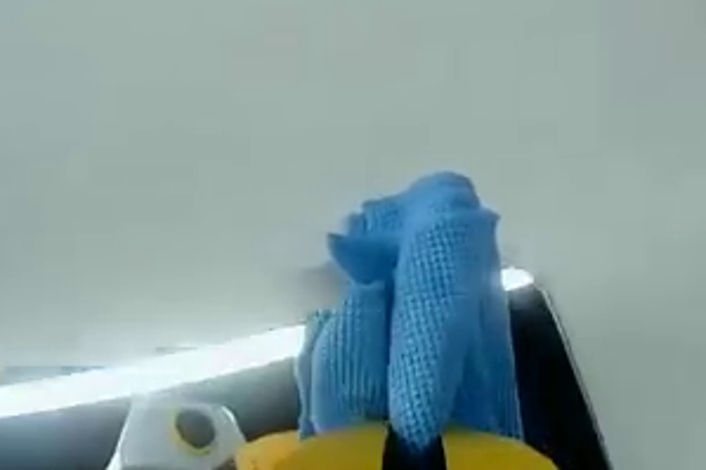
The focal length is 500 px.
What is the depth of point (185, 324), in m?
0.125
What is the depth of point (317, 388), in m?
0.123
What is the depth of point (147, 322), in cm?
12.1
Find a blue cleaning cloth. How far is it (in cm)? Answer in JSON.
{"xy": [412, 350], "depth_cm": 11.8}
